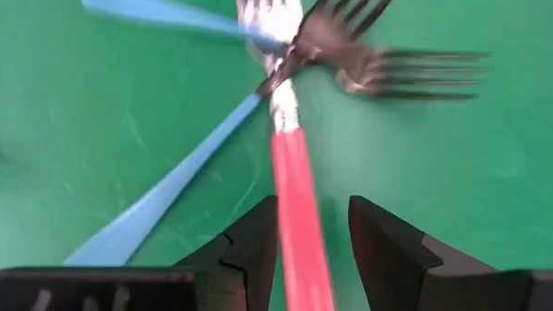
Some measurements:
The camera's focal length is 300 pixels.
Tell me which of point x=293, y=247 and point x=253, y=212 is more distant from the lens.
Point x=293, y=247.
